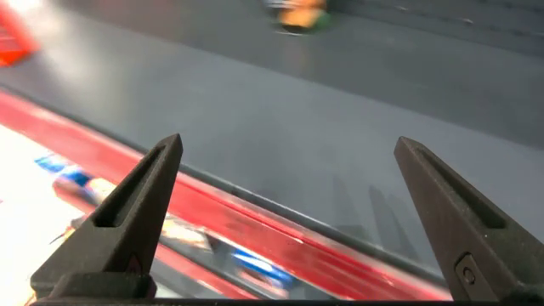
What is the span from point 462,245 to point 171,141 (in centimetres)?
10.7

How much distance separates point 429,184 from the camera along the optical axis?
9.9cm

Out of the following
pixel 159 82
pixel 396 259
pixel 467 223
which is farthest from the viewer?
pixel 159 82

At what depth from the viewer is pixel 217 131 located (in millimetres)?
224

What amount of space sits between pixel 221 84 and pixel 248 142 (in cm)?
6.8

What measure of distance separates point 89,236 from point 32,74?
0.862 feet

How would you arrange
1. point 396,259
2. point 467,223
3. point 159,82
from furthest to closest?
point 159,82, point 396,259, point 467,223

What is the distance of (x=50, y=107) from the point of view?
0.229 metres

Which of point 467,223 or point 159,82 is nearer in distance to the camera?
point 467,223

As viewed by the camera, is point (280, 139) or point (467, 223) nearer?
point (467, 223)

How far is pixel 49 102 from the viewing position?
0.759ft

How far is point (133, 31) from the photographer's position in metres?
0.290

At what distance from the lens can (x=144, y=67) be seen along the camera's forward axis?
259mm

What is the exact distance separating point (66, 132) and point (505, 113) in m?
0.377

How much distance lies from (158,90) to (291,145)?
0.128 metres

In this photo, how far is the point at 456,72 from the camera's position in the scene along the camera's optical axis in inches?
10.91

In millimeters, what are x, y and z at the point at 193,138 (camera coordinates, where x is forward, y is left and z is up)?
(219, 61, 11)

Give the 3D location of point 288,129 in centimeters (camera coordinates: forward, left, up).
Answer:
(22.9, -1.5, 1.9)

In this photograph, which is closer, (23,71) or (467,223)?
(467,223)

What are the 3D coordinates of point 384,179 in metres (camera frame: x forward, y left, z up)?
(0.209, -0.086, -0.021)

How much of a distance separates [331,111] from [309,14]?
0.436 ft

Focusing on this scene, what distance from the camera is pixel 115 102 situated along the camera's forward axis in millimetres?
234

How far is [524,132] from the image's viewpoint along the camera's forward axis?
236 millimetres
